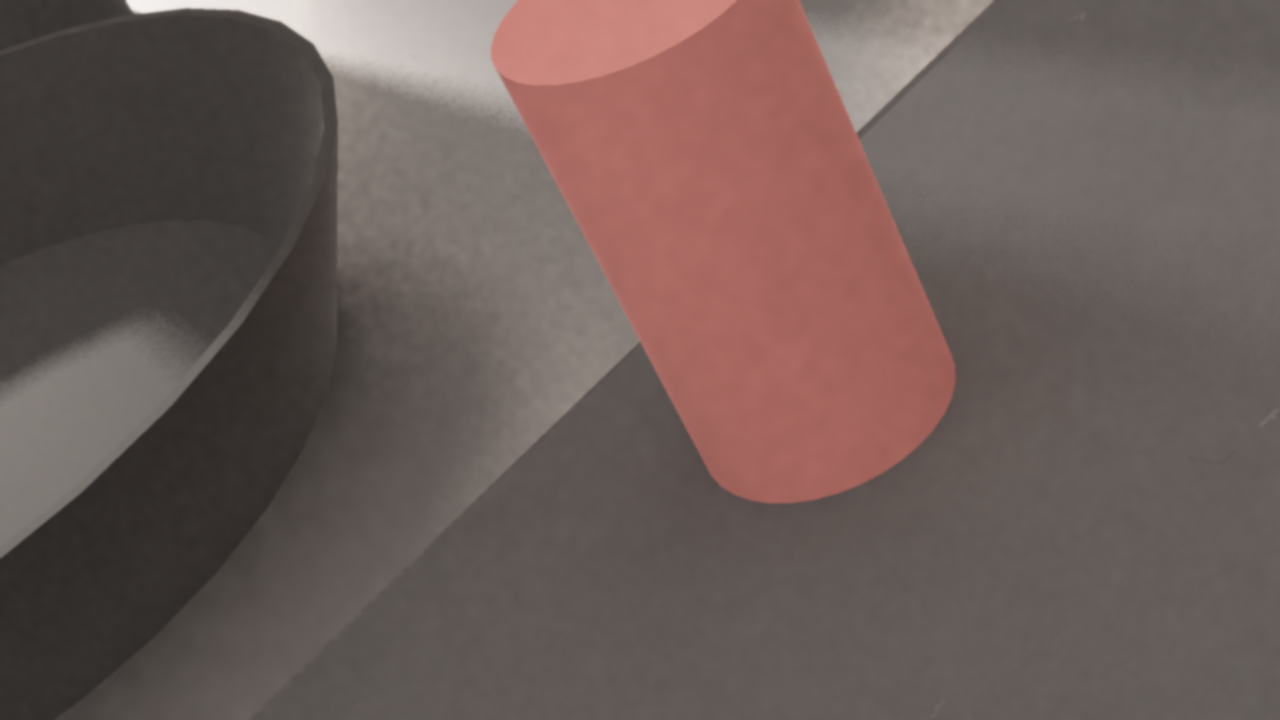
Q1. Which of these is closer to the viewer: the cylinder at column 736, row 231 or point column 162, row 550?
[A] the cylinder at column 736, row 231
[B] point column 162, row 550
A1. [A]

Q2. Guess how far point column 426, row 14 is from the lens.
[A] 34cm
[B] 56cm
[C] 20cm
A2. [B]

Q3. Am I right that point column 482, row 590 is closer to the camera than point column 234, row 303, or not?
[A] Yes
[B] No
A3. [A]

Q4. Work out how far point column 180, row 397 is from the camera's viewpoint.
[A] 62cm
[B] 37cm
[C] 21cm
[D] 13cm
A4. [B]

